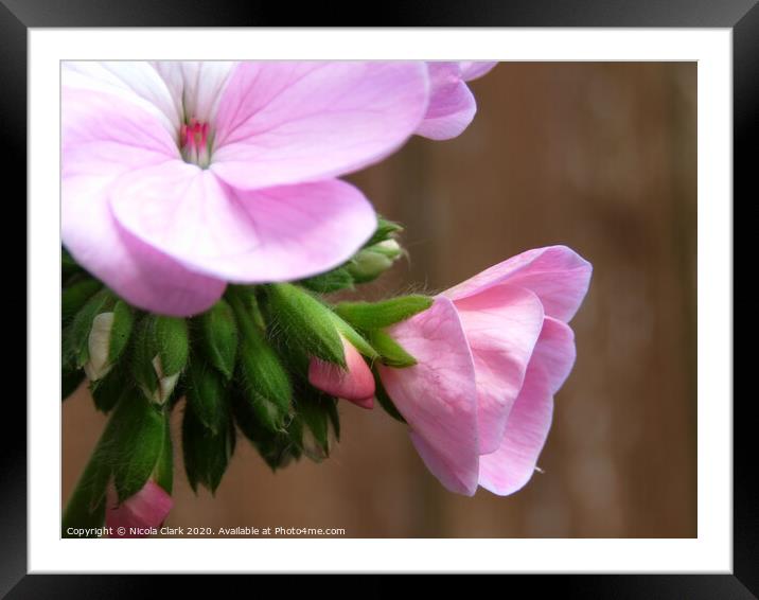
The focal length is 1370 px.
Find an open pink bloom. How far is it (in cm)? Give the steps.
Position in the image: (224, 170)
Opposite edges: (62, 211), (421, 119)
Apparent size = √((421 - 62)² + (211 - 119)²) = 371 px
Actual size ≈ 3.2 cm
Distance from the camera = focal length × actual size / apparent size = 1370 × 3.2 / 371 = 11.8 cm
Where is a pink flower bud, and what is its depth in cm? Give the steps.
Position in the image: (489, 369)
Opposite edges: (440, 481), (550, 246)
Apparent size = √((550 - 440)² + (481 - 246)²) = 259 px
Actual size ≈ 2.6 cm
Distance from the camera = focal length × actual size / apparent size = 1370 × 2.6 / 259 = 13.8 cm
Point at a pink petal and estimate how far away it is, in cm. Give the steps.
Position in the image: (243, 224)
Opposite edges: (111, 205), (368, 236)
Apparent size = √((368 - 111)² + (236 - 205)²) = 259 px
Actual size ≈ 2.2 cm
Distance from the camera = focal length × actual size / apparent size = 1370 × 2.2 / 259 = 11.6 cm
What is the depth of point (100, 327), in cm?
13.3
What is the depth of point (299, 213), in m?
0.118
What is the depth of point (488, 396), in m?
0.133
